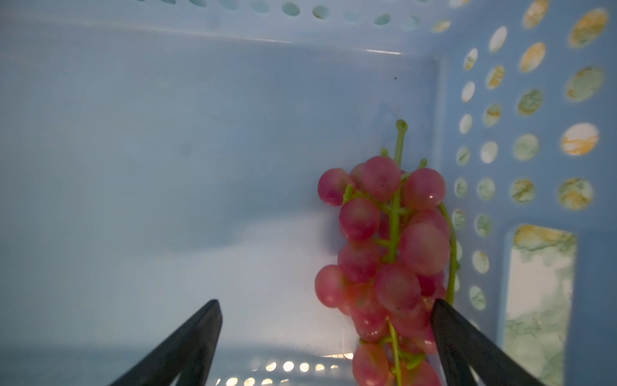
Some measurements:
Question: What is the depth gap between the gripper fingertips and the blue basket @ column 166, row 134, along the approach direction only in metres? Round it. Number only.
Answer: 0.06

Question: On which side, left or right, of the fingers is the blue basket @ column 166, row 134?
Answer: left

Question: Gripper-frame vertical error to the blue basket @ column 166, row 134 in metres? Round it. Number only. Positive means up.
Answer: +0.06

